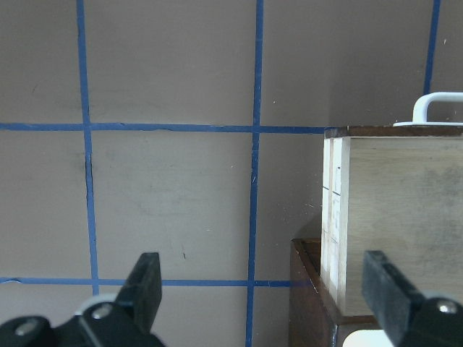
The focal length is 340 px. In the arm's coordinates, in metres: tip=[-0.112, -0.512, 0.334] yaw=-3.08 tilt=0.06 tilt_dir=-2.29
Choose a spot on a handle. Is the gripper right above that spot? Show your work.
Handle: at (444, 97)
Going straight down, the gripper lands at: (241, 161)
Gap right in the picture ≈ 0.209 m
Gap up in the picture ≈ 0.081 m
Picture right, in the arm's axes = (cos(yaw), sin(yaw)) = (cos(-3.08), sin(-3.08)) = (-0.998, -0.062)
Picture up, in the arm's axes = (-sin(yaw), cos(yaw)) = (0.062, -0.998)
Move = gap right × picture right + gap up × picture up = 0.209 × (-0.998, -0.062) + 0.081 × (0.062, -0.998) = (-0.204, -0.094) m
Goal = tip + move = (-0.112, -0.512) + (-0.204, -0.094) = (-0.316, -0.606) m
Distance to move = √((-0.204)² + (-0.094)²) = 0.225 m
Lined up (within 0.02 m)? 0.225 ≥ 0.02, so no
